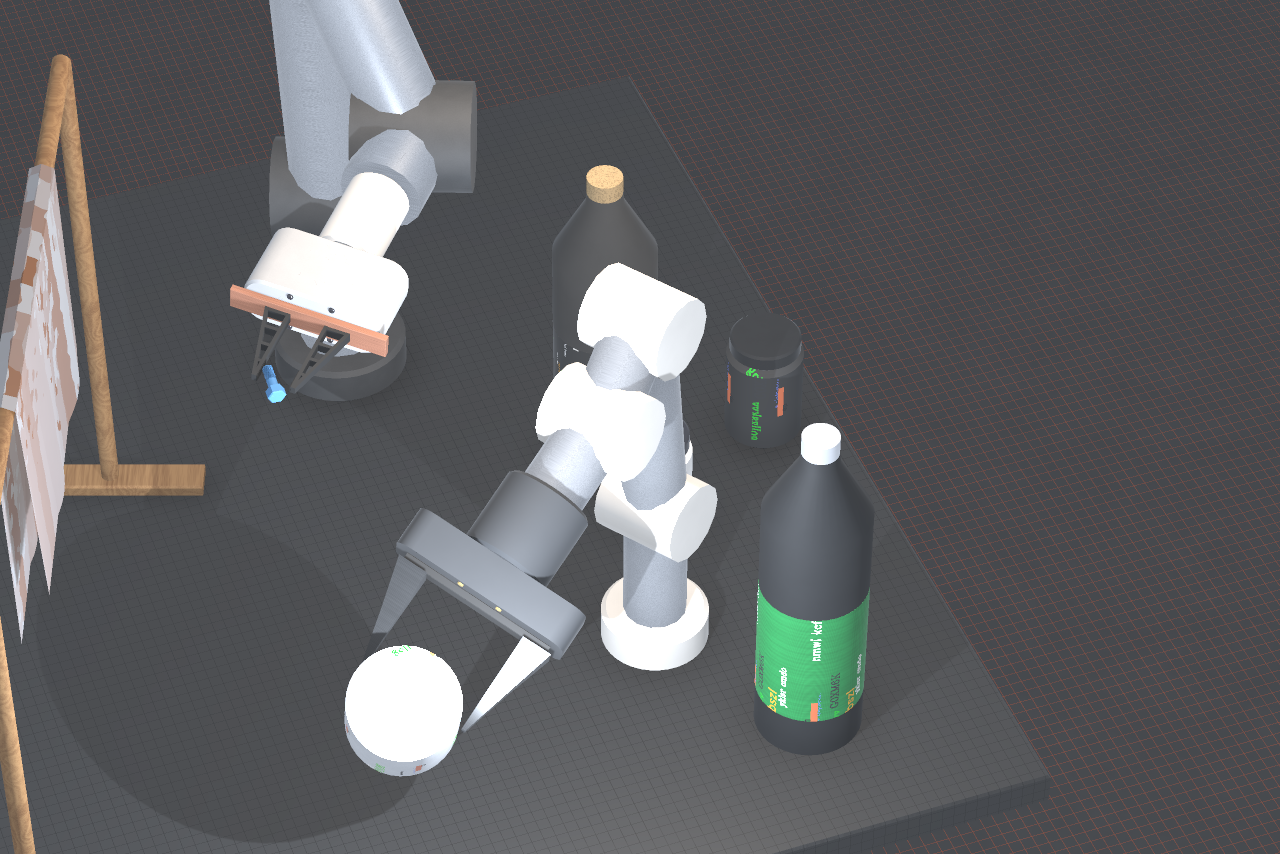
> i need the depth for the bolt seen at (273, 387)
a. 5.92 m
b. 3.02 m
b
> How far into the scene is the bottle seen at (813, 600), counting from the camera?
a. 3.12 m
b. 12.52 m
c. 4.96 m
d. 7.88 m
a
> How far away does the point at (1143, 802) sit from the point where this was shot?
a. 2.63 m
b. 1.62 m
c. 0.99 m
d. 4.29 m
d
